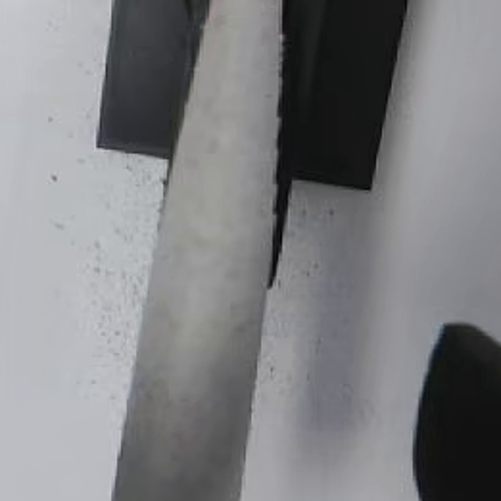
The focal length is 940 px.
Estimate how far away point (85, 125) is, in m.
0.269
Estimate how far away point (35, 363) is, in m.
0.286
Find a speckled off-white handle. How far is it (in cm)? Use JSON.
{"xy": [196, 365], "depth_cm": 13.0}
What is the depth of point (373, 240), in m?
0.268
